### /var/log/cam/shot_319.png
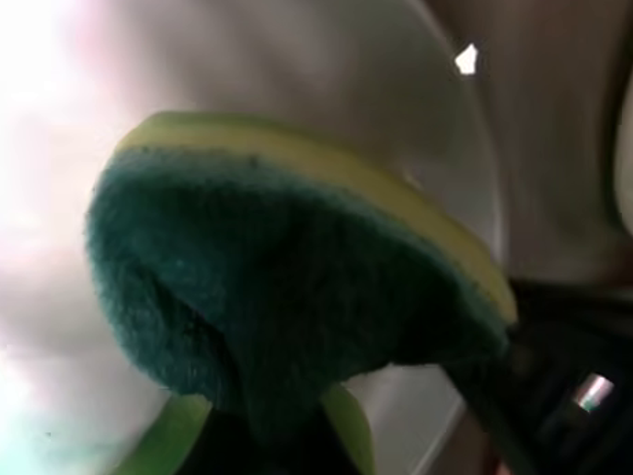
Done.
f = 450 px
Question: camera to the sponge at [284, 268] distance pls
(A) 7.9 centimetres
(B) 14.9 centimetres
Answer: (A) 7.9 centimetres

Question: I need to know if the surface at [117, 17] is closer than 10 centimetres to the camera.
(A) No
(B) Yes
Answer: (B) Yes

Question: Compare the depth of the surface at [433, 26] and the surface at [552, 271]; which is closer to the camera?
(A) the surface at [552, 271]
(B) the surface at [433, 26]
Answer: (B) the surface at [433, 26]

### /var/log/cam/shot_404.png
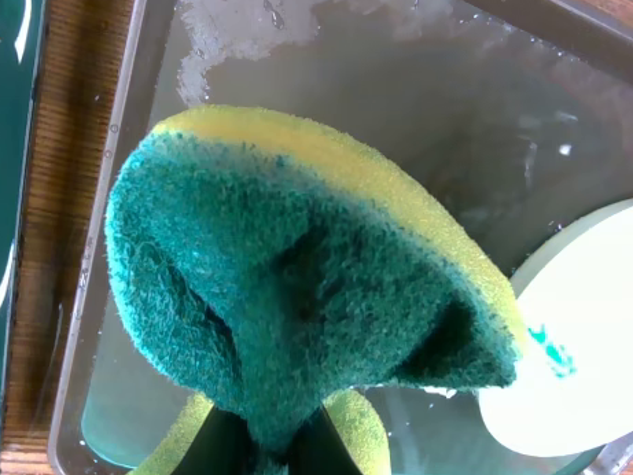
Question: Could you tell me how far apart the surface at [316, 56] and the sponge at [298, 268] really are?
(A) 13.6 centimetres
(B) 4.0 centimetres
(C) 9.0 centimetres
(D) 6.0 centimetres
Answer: (A) 13.6 centimetres

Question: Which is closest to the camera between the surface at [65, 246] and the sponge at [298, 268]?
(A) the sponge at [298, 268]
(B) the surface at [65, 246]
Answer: (A) the sponge at [298, 268]

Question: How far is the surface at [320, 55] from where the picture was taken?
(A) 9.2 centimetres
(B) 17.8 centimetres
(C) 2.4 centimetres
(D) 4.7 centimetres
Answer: (B) 17.8 centimetres

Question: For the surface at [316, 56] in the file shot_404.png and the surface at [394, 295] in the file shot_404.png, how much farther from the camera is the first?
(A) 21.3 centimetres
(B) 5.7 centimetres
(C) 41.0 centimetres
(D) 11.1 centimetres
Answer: (D) 11.1 centimetres

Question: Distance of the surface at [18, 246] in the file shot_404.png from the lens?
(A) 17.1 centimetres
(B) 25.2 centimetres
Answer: (A) 17.1 centimetres

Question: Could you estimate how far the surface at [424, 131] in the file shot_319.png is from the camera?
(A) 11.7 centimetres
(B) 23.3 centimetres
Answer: (A) 11.7 centimetres

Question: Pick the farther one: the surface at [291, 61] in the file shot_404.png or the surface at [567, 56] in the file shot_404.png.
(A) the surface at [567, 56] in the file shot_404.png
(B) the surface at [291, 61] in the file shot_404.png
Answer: (A) the surface at [567, 56] in the file shot_404.png

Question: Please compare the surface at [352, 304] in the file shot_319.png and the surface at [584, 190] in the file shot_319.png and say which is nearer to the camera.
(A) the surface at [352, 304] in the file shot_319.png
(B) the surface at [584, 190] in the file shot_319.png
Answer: (A) the surface at [352, 304] in the file shot_319.png

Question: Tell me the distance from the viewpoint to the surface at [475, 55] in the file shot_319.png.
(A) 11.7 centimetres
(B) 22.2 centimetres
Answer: (A) 11.7 centimetres

